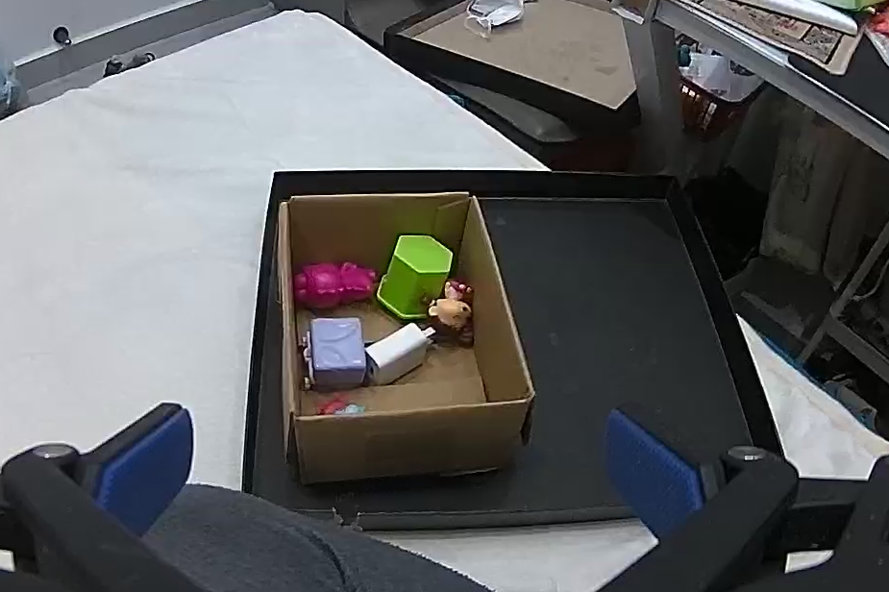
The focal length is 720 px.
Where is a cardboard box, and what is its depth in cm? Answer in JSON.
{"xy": [411, 449], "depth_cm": 45.6}
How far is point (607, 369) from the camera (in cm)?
58.0
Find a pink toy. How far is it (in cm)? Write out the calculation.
Pixel: (329, 283)
Endpoints: (292, 285), (376, 285)
Size in the image = 376 - 292 = 84 px
Real size ≈ 6.8 cm
Depth = focal length · real size / size in the image = 720 · 6.8 / 84 = 58.3 cm
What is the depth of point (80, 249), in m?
0.64
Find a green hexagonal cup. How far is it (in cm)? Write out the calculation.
Pixel: (416, 274)
Endpoints: (397, 318), (432, 236)
Size in the image = √((432 - 397)² + (318 - 236)²) = 89 px
Real size ≈ 7.3 cm
Depth = focal length · real size / size in the image = 720 · 7.3 / 89 = 59.1 cm
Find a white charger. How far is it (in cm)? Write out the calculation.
Pixel: (397, 352)
Endpoints: (368, 371), (433, 335)
Size in the image = √((433 - 368)² + (371 - 335)²) = 74 px
Real size ≈ 5.7 cm
Depth = focal length · real size / size in the image = 720 · 5.7 / 74 = 55.5 cm
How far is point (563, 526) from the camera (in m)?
0.48
